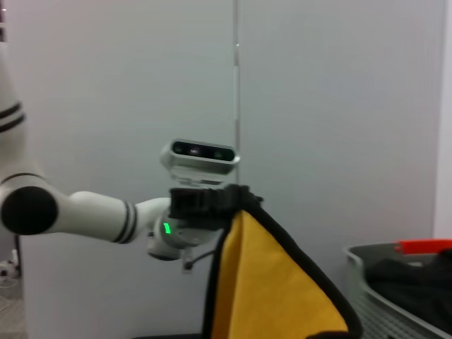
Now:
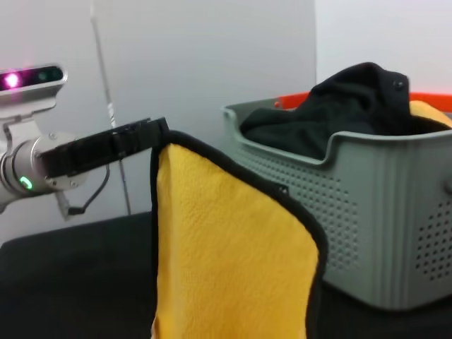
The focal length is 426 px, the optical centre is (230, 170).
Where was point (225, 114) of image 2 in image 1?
[350, 258]
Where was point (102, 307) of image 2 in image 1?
out of view
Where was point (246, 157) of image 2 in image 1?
[370, 307]
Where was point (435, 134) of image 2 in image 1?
out of view
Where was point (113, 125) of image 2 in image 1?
hidden
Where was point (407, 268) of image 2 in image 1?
out of view
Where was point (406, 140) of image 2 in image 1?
out of view
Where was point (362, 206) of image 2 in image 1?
out of view
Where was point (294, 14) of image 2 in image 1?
[417, 161]
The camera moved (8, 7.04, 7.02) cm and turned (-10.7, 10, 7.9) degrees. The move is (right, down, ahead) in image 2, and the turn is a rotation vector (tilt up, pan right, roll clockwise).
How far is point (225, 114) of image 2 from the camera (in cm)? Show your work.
In image 1: (350, 258)
Lens distortion: small
With the camera's turn undone = (350, 258) rotated by (10.7, -10, -7.9) degrees = (276, 164)
Shift in x = 276 - 225 = 51 px
Pixels from centre = 276 - 230 = 46 px
Depth = (focal length * move right - pixels from centre * move ahead) / shift = (426 * 8 - 46 * 7.02) / 51 = (3408 - 322.92) / 51 = 3085.08 / 51 = 60.5 cm
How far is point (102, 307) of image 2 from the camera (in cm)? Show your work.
In image 1: out of view, so can't triangulate
Depth by eye: about 47.5 cm
